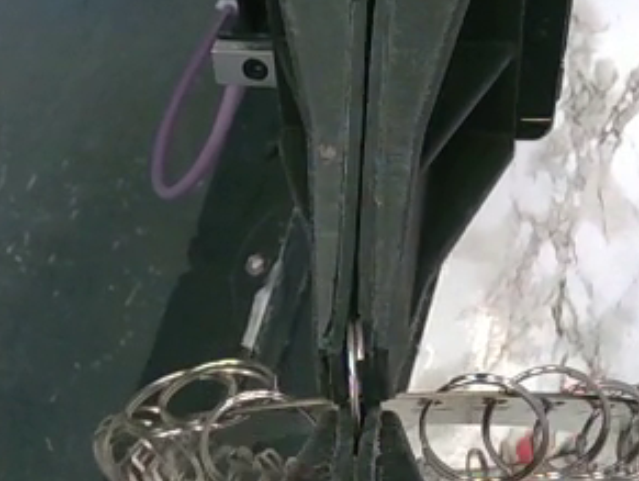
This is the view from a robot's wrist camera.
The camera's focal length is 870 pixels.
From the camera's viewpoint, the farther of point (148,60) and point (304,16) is point (148,60).
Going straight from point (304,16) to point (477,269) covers 329 mm.
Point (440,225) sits 172 mm from the camera.
